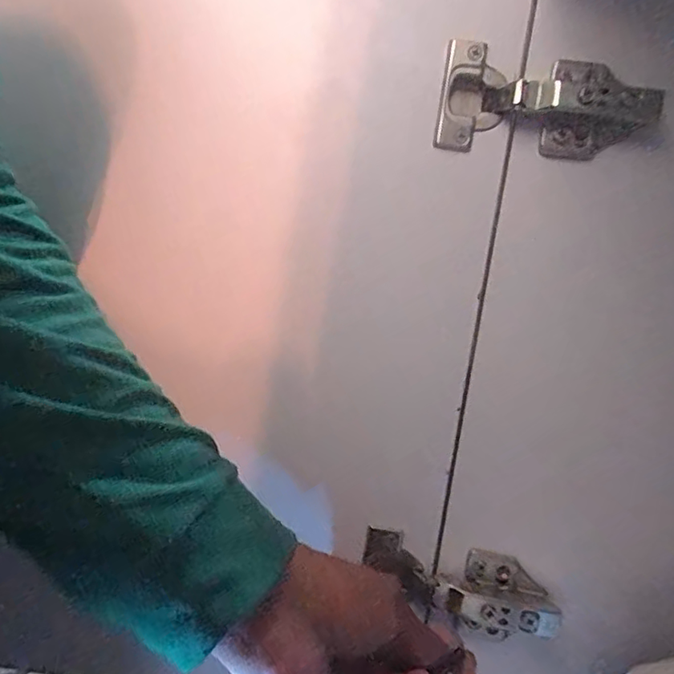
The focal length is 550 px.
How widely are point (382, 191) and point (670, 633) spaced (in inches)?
11.35

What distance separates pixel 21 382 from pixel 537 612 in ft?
0.974

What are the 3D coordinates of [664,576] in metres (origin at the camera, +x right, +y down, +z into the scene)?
(0.172, 0.126, 0.291)

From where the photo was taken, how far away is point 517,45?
320 mm

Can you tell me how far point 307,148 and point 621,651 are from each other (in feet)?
1.122

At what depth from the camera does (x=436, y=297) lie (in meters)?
0.333

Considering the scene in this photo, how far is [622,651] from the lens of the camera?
0.313 meters

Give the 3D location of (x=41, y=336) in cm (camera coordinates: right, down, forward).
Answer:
(-12.2, 0.0, 22.9)

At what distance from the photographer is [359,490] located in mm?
347

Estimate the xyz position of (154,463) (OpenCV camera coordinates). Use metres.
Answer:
(-0.079, 0.055, 0.240)

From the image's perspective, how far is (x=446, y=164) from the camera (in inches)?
12.92

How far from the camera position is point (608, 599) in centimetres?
31.9

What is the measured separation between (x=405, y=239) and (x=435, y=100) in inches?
3.30

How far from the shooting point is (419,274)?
330mm

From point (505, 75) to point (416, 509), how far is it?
0.264 m

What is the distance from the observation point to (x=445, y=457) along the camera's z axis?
13.35 inches

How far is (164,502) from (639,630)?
0.268m

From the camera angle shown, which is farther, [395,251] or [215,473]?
[395,251]

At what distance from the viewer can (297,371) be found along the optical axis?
34.7 centimetres

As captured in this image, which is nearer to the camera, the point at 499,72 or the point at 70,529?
the point at 70,529

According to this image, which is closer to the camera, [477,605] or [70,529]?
[70,529]
